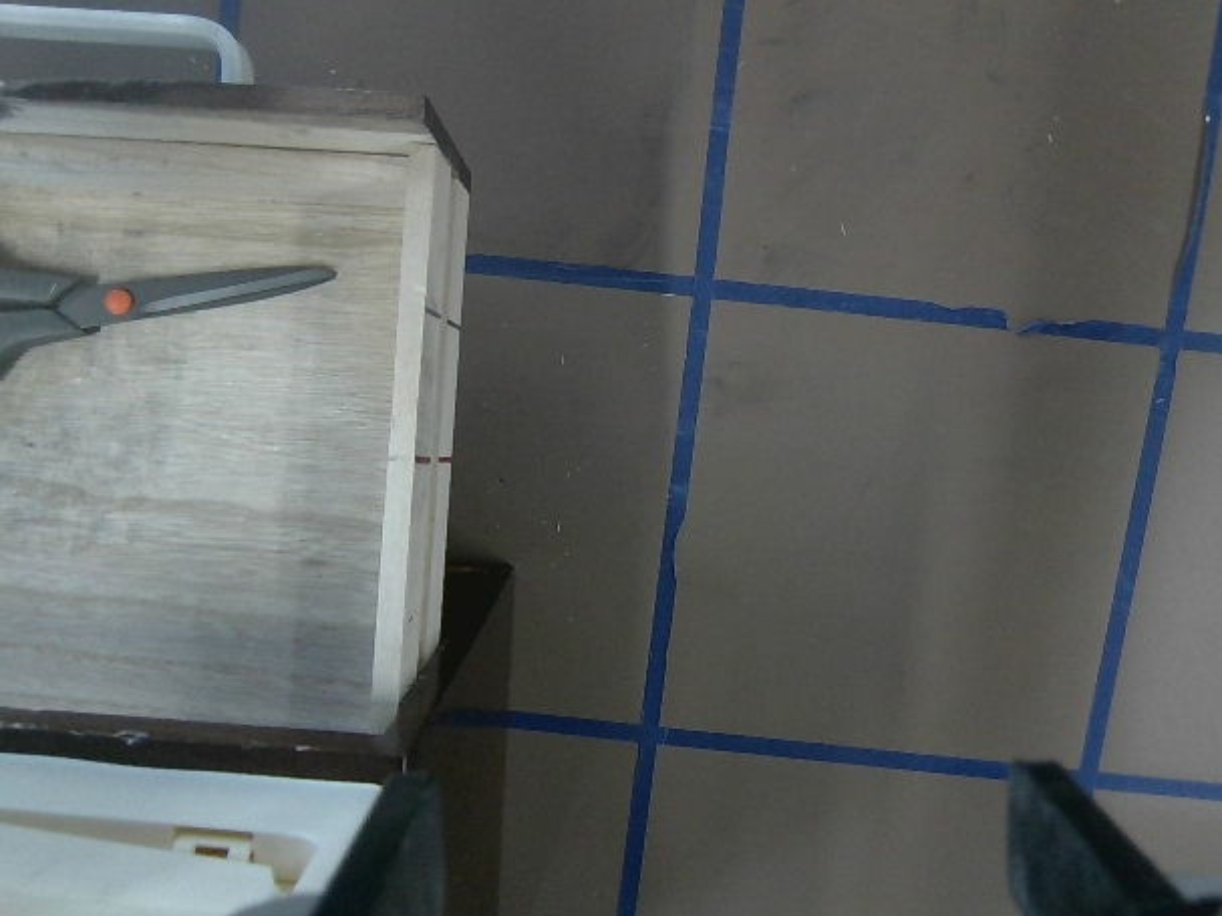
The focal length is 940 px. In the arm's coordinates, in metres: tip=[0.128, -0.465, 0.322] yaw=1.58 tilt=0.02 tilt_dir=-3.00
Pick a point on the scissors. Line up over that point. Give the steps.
Scissors: pixel (47, 309)
Spot straight below the gripper: (678, 505)
Error right in the picture ≈ -0.245 m
Error up in the picture ≈ 0.098 m
Picture right, in the arm's axes = (cos(yaw), sin(yaw)) = (cos(1.58), sin(1.58)) = (-0.009, 1.000)
Picture up, in the arm's axes = (-sin(yaw), cos(yaw)) = (-1.000, -0.009)
Move = error right · picture right + error up · picture up = -0.245 · (-0.009, 1.000) + 0.098 · (-1.000, -0.009) = (-0.096, -0.246) m
Target = tip + move = (0.128, -0.465) + (-0.096, -0.246) = (0.032, -0.711) m
Length of the move = √((-0.096)² + (-0.246)²) = 0.264 m
Lined up to begin with (within 0.02 m)? 0.264 ≥ 0.02, so no
